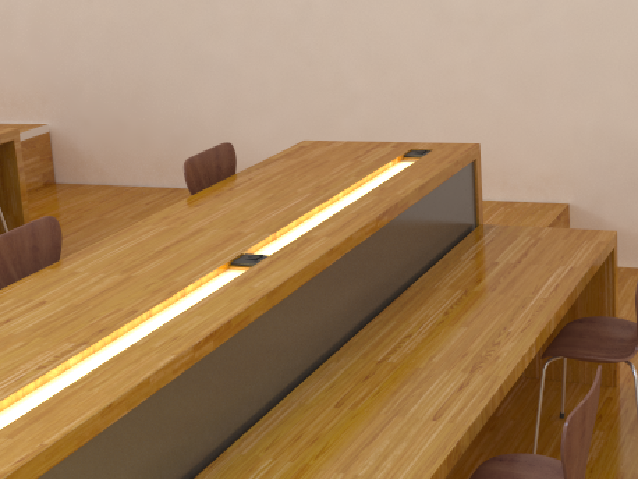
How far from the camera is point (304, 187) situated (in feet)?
14.3

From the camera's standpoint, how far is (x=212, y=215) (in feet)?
13.3

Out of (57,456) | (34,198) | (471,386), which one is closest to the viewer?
(57,456)

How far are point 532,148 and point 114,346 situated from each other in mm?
3700

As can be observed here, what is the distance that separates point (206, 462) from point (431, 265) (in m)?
1.64

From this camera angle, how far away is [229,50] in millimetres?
6808

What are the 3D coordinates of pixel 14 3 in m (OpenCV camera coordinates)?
(-1.84, -1.43, 7.31)

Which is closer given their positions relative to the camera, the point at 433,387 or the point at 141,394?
the point at 141,394

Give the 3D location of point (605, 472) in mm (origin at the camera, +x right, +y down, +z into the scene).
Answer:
(929, 758, 4163)

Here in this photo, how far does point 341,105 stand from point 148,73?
122 centimetres

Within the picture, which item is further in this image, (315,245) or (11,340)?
(315,245)

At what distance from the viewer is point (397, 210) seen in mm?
4085

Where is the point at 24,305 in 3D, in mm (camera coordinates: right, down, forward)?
(-786, 177, 3261)

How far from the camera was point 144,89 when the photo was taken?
710 centimetres

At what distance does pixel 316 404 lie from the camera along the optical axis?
10.8 feet

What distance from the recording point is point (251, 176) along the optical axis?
4.59m

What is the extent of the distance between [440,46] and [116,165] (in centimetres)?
217

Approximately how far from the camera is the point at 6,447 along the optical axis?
2.40 m

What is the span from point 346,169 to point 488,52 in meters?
1.91

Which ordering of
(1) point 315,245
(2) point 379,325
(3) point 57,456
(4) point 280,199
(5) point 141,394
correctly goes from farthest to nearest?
(4) point 280,199 → (2) point 379,325 → (1) point 315,245 → (5) point 141,394 → (3) point 57,456

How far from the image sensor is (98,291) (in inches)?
131

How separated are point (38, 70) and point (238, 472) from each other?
4943mm

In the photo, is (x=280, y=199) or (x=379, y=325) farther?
(x=280, y=199)
